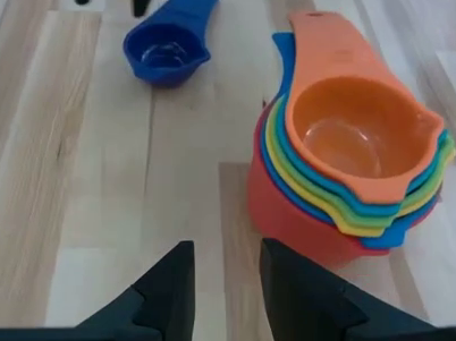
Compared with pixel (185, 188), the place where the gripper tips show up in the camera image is lower.
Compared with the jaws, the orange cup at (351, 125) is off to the right.
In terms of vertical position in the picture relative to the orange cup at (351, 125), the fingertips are further down.
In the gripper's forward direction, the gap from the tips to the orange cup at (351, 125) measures 8.1cm.
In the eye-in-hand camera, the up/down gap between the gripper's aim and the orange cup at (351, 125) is 2.5cm up.
